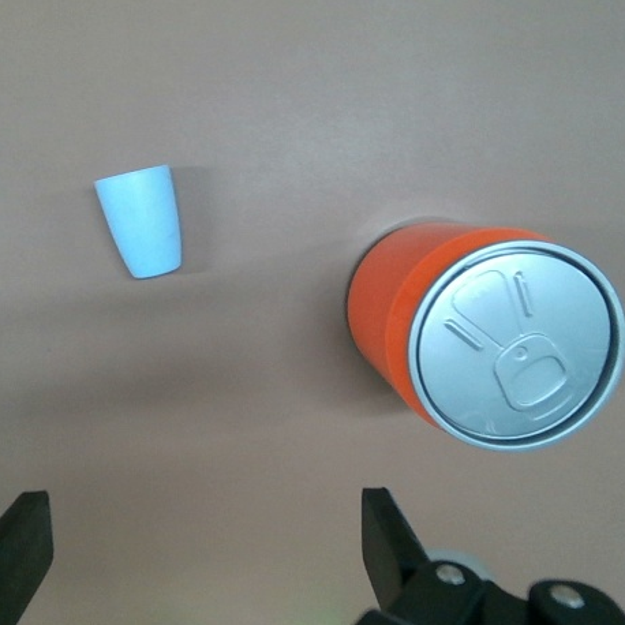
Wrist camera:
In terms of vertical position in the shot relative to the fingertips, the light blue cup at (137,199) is further up.
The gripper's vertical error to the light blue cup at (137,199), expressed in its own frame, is 4.8 inches up.
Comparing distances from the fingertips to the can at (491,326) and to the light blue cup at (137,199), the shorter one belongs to the can.
